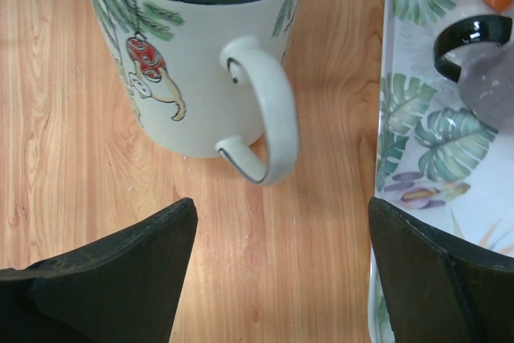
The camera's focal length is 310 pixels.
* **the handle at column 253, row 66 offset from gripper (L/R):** Left: 0.007 metres
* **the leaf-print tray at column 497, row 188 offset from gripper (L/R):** Right: 0.167 metres
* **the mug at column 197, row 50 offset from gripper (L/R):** Left: 0.031 metres
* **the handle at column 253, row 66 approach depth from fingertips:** 0.034 metres
